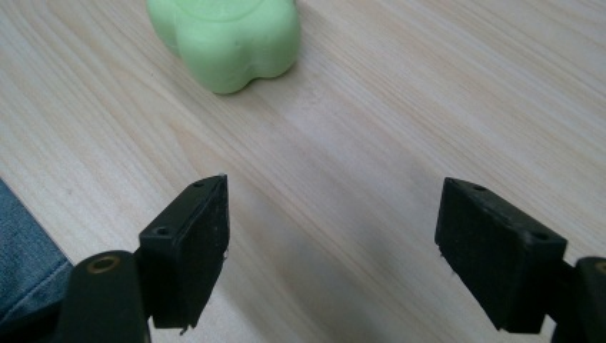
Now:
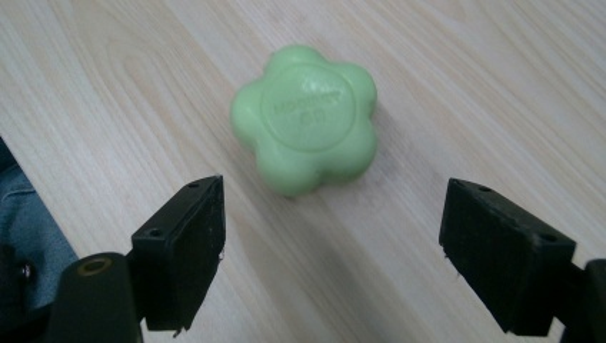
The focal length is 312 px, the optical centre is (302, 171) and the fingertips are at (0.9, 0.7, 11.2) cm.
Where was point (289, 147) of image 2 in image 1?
[204, 20]
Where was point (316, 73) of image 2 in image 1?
out of view
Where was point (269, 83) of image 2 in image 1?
out of view
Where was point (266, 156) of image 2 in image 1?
[184, 34]
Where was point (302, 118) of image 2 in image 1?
out of view
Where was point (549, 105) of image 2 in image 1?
out of view
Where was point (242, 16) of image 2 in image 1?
out of view
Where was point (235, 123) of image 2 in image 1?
[151, 12]
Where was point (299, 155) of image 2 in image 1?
[214, 26]
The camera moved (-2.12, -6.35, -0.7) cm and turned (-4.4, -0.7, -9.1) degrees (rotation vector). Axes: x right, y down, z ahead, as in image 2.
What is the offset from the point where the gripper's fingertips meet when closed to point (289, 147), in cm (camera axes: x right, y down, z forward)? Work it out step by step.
Same point in image 1: (204, 20)
Lens distortion: small
Corrected for the turn = (204, 20) rotated by (4.4, 0.7, 9.1) degrees = (232, -24)
Disparity in y = -24 − 147 = -171 px
Pixels from centre = -24 − 171 = -195 px
Depth = (focal length × move down − pixels from centre × move ahead) ÷ disparity = (312 × (-6.35) − (-195) × (-0.7)) ÷ (-171) = (-1981.2 − 136.5) ÷ (-171) = -2117.7 ÷ (-171) = 12.4 cm
Right of the camera = (x − centre x) × depth ÷ focal length = (289 − 302) × 12.4 ÷ 312 = -0.5 cm
Down from the camera = (y − centre y) × depth ÷ focal length = (147 − 171) × 12.4 ÷ 312 = -1.0 cm
From the fingertips = (right, down, depth) − fingertips = (-0.5, -1.0, 12.4) − (0.9, 0.7, 11.2) = (-1.4, -1.7, 1.2) cm
Between the fingers? no
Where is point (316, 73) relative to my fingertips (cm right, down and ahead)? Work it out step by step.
Same point in image 1: out of view, so can't triangulate
Depth by eye ≈ 12.9 cm
Right of the camera = (x − centre x) × depth ÷ focal length = (316 − 302) × 12.9 ÷ 312 = 0.6 cm
Down from the camera = (y − centre y) × depth ÷ focal length = (73 − 171) × 12.9 ÷ 312 = -4.1 cm
From the fingertips = (right, down, depth) − fingertips = (0.6, -4.1, 12.9) − (0.9, 0.7, 11.2) = (-0.3, -4.8, 1.7) cm
Between the fingers? no
